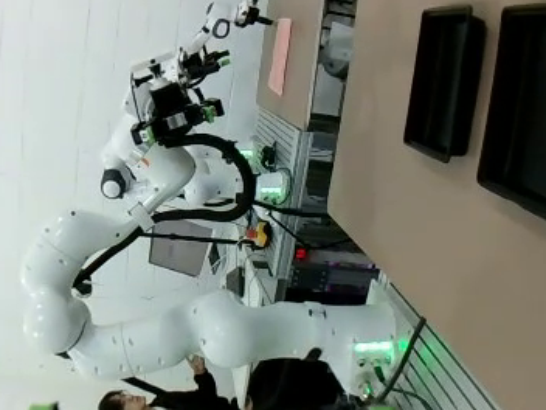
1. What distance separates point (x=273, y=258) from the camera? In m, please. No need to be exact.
2.29 m.
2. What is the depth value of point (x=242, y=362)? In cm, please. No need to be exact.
98 cm.
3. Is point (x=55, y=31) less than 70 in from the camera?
No.
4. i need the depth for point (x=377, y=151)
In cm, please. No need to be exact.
92 cm.
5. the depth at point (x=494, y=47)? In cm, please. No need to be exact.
59 cm.
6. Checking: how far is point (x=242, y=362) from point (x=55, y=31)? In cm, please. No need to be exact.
291 cm.
